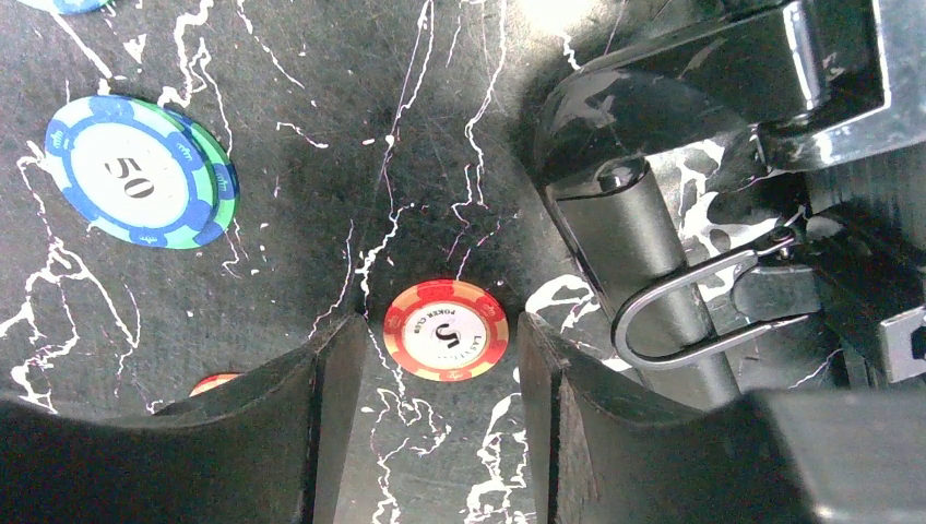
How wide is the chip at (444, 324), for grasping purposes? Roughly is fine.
4 centimetres
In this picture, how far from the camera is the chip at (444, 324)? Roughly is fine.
15 centimetres
